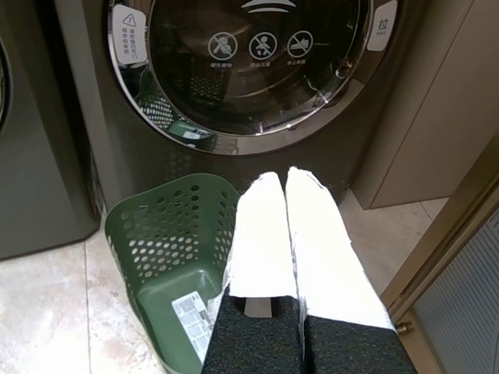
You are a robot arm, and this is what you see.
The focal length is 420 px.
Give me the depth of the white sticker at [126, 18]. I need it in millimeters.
The camera is 654 millimeters from the white sticker at [126, 18].
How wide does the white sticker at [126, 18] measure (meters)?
My estimate is 0.051 meters.
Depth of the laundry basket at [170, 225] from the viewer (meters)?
The laundry basket at [170, 225] sits about 0.938 meters away.
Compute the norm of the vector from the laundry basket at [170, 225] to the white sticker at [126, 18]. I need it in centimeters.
Best guess: 44.4 centimeters.
